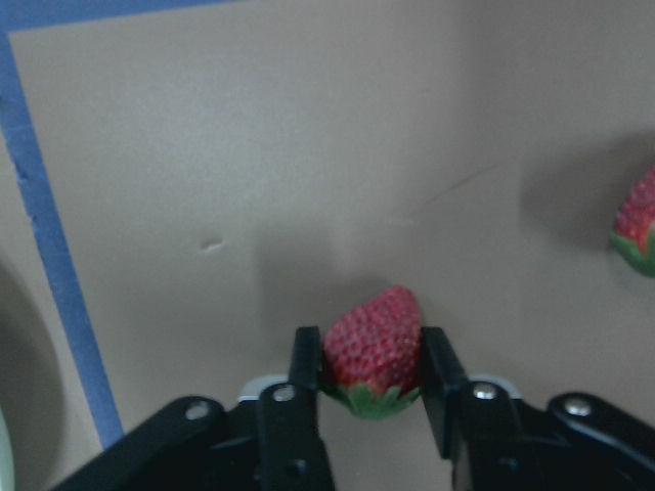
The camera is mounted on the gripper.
Need to know the nearer one: the surface at (198, 154) or the surface at (22, 474). Tell me briefly.

The surface at (198, 154), by the look of it.

What's the straight distance from the surface at (430, 196) over to the surface at (456, 378)? Tell me briefly.

~2.1 in

how much behind the surface at (85, 469) is the surface at (456, 378)
Tell me briefly.

Around 1.0 in, I think.

Seen from the camera, which is farther off, the surface at (430, 196) or the surface at (208, 435)? Tell me briefly.

The surface at (430, 196), I'd say.

What's the camera depth reading for the surface at (128, 170)? Answer in a sentence.

The surface at (128, 170) sits about 5.5 in away.

